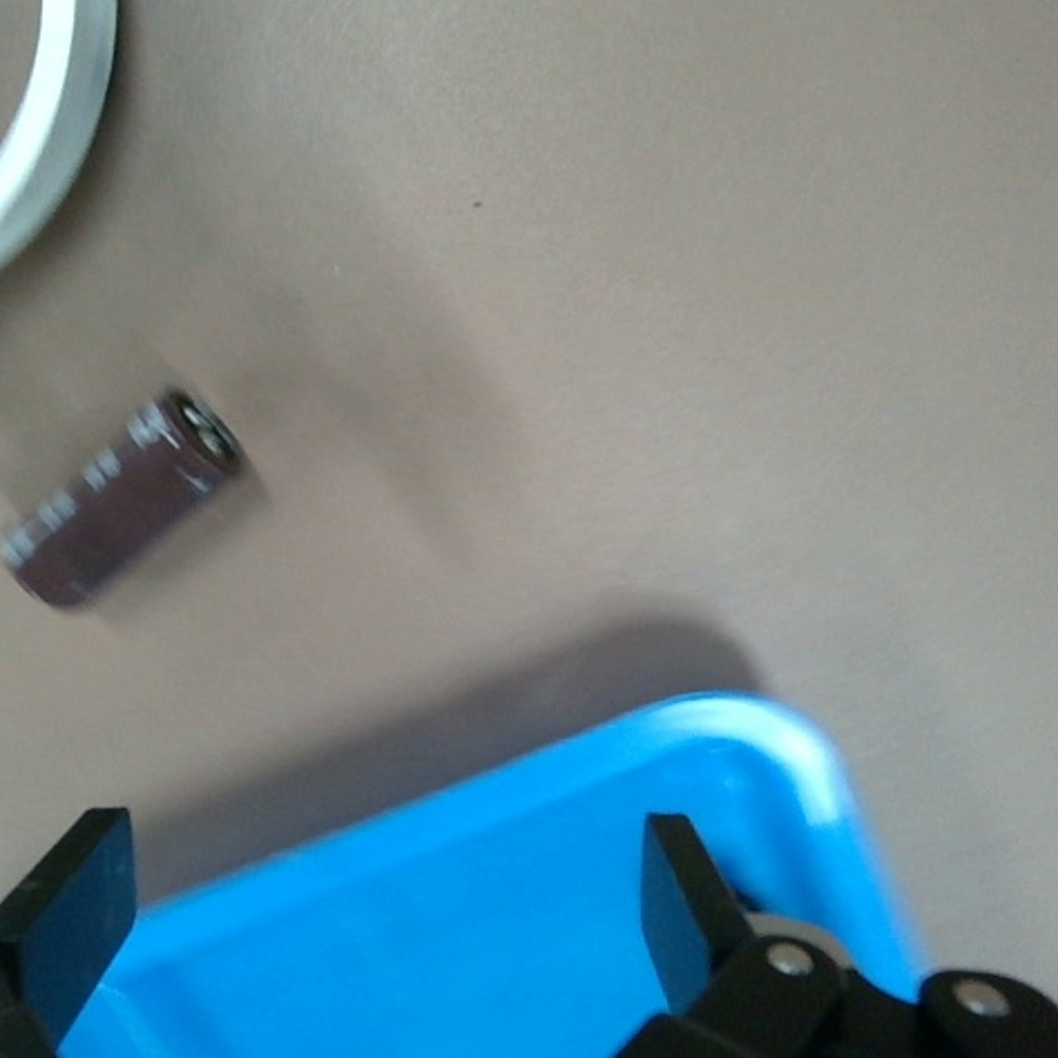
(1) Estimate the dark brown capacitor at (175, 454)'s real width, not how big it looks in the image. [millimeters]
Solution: Roughly 25 mm.
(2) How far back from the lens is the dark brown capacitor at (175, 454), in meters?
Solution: Roughly 0.213 m.
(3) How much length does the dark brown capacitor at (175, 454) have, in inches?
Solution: 2.6 in or so.
